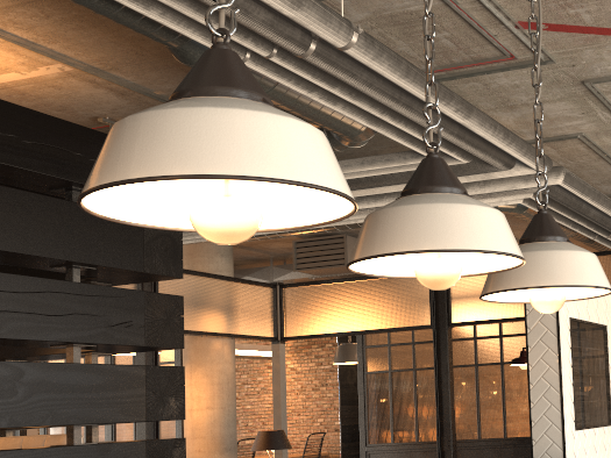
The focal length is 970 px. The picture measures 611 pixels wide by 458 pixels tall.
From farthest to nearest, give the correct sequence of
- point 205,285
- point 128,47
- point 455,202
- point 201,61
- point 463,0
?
point 205,285, point 128,47, point 463,0, point 455,202, point 201,61

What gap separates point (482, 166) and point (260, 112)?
4.68 m

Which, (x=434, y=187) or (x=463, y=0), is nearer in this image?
(x=434, y=187)

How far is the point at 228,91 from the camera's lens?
1.40 metres

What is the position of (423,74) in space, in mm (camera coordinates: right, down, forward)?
(519, -693, 4452)

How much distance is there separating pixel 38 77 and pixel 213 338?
196 inches

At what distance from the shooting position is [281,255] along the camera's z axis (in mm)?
11313

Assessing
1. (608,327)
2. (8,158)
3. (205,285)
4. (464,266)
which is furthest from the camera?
(205,285)

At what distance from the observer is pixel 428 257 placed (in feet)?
6.40

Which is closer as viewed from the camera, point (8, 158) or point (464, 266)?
point (464, 266)

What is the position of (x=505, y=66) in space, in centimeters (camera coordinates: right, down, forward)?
(105, -88, 521)

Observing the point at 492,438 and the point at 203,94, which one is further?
the point at 492,438

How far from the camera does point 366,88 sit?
4465 mm

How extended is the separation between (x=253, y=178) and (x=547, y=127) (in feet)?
17.5

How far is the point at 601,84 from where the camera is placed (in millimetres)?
5460

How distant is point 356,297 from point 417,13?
6053 millimetres

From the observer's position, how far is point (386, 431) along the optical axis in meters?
11.2

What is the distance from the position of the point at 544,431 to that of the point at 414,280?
418 centimetres

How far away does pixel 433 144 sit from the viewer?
2.03 metres

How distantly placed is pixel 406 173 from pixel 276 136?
487cm

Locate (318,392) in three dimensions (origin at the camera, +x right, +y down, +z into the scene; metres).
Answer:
(0.20, 2.63, 16.10)

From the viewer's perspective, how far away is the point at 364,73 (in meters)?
4.39

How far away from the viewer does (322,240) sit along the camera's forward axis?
33.1ft
